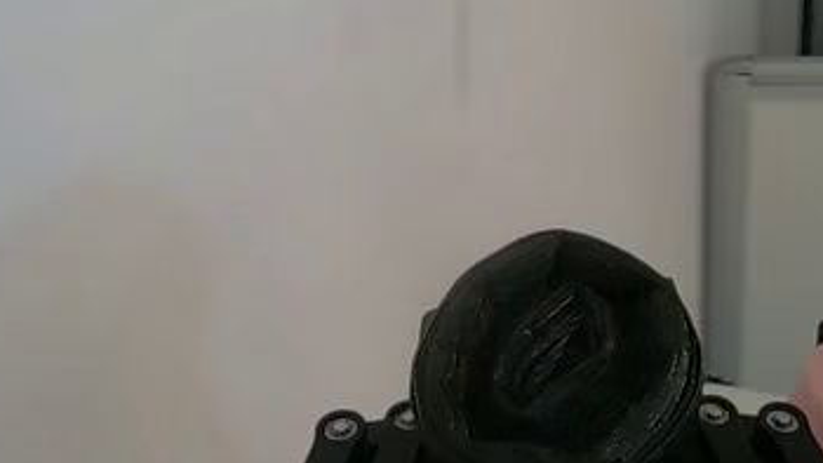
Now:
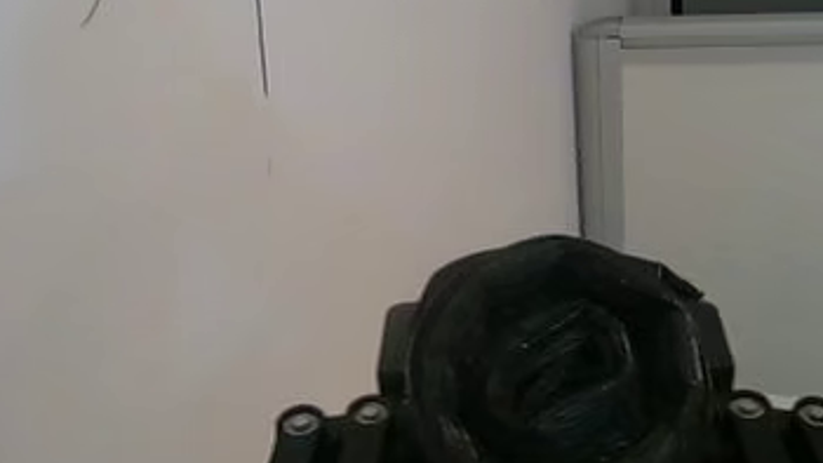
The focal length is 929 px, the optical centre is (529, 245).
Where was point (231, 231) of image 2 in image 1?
[425, 206]
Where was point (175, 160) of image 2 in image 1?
[392, 143]
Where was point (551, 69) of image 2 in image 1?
[683, 102]
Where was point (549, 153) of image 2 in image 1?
[677, 180]
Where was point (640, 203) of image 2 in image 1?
[761, 232]
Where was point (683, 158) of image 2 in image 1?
[804, 191]
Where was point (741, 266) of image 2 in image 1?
out of view
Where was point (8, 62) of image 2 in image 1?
[299, 56]
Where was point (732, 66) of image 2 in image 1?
out of view
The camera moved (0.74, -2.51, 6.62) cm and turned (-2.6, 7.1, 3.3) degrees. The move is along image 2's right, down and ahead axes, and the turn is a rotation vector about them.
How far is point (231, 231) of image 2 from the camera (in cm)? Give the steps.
In image 1: (425, 206)
Lens distortion: small
With the camera's turn undone = (425, 206) rotated by (2.6, -7.1, -3.3) degrees = (302, 172)
Shift in x = 302 - 231 = 71 px
Pixels from centre = 302 - 529 = -227 px
Depth = (focal length * move right - pixels from centre * move ahead) / shift = (929 * 0.74 - (-227) * 6.62) / 71 = (687.46 - (-1502.74)) / 71 = 2190.2 / 71 = 30.8 cm
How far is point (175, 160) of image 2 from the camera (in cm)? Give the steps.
In image 1: (392, 143)
Lens distortion: small
With the camera's turn undone = (392, 143) rotated by (2.6, -7.1, -3.3) degrees = (263, 108)
Shift in x = 263 - 175 = 88 px
Pixels from centre = 263 - 529 = -266 px
Depth = (focal length * move right - pixels from centre * move ahead) / shift = (929 * 0.74 - (-266) * 6.62) / 88 = (687.46 - (-1760.92)) / 88 = 2448.38 / 88 = 27.8 cm
